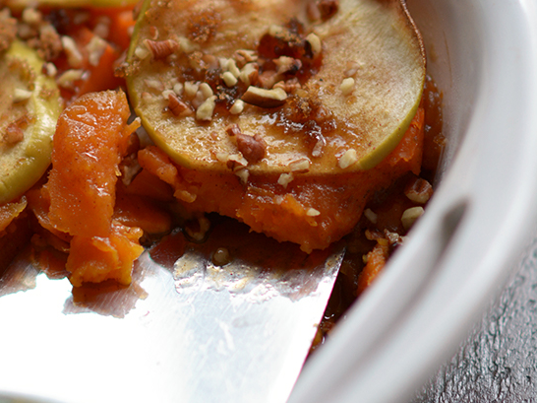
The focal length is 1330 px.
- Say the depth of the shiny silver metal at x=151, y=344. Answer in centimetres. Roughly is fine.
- 27 centimetres
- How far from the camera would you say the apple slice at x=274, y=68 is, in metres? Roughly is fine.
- 0.29 metres
